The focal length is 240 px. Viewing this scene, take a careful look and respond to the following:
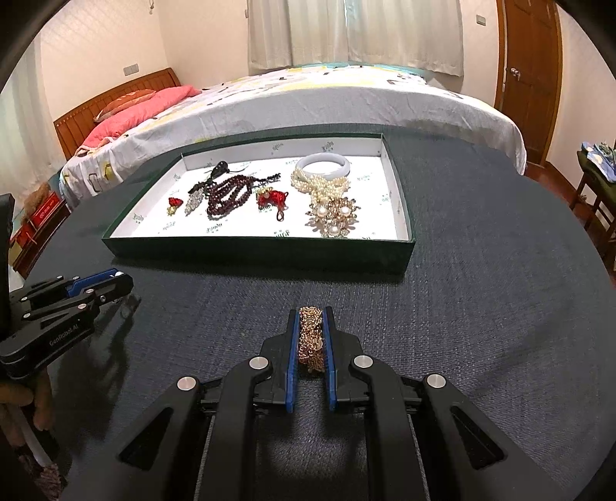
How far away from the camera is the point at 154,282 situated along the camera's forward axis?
189mm

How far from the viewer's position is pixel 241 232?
8.58 inches

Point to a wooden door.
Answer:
(528, 77)

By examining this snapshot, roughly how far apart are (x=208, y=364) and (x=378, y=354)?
0.111 m

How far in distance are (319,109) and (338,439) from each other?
21.47 inches

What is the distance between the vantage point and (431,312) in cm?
14.5

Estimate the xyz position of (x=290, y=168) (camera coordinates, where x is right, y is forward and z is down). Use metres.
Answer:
(-0.027, 0.293, -0.117)

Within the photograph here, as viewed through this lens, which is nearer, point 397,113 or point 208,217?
point 208,217

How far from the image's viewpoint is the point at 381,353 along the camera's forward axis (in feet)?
0.432

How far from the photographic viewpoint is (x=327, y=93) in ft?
1.383

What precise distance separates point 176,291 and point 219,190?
13.9cm

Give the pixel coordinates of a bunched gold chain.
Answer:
(311, 340)

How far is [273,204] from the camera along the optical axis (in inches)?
9.50

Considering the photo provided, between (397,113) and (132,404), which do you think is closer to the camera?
(132,404)

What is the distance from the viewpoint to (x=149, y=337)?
0.151m

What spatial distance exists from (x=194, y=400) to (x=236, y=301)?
0.113m

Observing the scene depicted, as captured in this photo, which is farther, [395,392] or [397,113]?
[397,113]

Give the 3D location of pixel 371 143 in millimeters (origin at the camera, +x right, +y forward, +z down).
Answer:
(81, 285, -154)

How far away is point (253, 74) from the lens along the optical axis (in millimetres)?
1452
